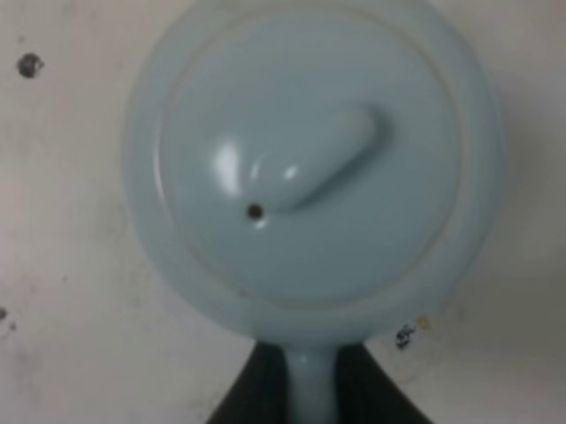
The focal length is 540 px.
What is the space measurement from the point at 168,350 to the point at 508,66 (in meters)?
0.188

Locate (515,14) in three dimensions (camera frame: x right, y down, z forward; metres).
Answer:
(0.099, -0.086, 0.234)

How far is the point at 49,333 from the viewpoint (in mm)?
226

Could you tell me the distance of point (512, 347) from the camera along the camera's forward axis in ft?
0.777

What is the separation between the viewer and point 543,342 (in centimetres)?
23.8

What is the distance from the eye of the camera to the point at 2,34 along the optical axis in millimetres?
221

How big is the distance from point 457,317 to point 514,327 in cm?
2.6

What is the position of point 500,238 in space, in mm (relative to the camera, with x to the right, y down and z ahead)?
(93, 11, 233)

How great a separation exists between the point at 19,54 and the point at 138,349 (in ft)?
0.430

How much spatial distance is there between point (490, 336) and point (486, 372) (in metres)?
0.016

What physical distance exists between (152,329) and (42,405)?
5.6 cm

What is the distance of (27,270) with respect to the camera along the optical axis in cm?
22.5

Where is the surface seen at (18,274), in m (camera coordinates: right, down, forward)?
(-0.110, 0.025, 0.225)

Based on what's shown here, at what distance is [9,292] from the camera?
0.737 feet

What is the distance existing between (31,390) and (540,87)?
0.251 m

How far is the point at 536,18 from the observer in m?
0.235

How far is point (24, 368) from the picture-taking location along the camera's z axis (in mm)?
226

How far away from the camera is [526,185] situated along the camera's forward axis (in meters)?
0.234
